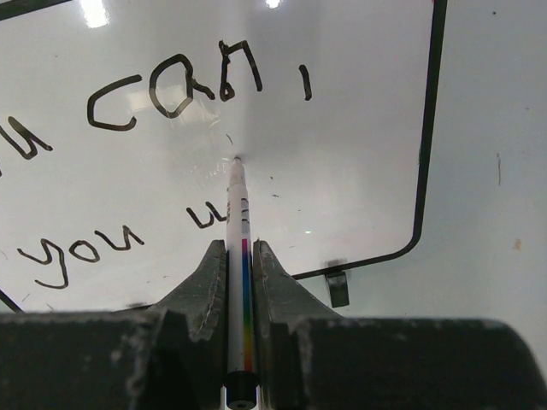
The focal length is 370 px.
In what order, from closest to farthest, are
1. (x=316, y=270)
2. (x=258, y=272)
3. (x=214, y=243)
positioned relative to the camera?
(x=258, y=272), (x=214, y=243), (x=316, y=270)

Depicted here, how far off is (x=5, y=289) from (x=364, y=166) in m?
0.257

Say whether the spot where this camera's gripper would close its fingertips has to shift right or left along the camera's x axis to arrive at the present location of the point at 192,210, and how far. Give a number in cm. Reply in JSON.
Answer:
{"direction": "left", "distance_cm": 3.7}

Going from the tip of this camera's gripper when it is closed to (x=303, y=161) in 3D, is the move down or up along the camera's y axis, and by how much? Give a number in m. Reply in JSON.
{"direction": "up", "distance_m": 0.042}

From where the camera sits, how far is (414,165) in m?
0.217

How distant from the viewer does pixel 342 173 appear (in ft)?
0.710

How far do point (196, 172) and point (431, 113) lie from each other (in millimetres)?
128

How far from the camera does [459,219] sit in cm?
29.1

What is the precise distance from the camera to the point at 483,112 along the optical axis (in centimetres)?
30.1

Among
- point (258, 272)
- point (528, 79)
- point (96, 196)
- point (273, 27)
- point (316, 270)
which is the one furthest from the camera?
point (528, 79)

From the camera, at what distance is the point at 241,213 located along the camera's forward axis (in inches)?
6.12

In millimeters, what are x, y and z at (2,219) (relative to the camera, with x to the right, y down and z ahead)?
(-162, 9, 205)

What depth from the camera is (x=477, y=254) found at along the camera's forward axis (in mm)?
287

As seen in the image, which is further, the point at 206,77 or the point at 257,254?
the point at 206,77

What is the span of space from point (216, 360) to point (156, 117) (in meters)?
0.133

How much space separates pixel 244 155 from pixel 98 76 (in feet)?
0.267

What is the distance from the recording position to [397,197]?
233mm

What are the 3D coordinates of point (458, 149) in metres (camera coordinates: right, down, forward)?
(0.144, -0.043, 0.298)

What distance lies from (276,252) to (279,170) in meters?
0.068

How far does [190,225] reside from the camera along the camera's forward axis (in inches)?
8.97

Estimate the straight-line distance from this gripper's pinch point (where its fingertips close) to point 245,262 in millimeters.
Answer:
24

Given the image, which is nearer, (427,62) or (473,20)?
(427,62)

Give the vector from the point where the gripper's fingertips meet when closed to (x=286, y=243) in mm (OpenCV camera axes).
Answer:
(21, 8, 100)

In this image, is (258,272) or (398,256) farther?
(398,256)

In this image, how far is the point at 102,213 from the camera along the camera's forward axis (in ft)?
0.697

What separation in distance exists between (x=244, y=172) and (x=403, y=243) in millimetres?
132

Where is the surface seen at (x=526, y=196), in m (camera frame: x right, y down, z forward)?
(0.190, -0.007, 0.291)
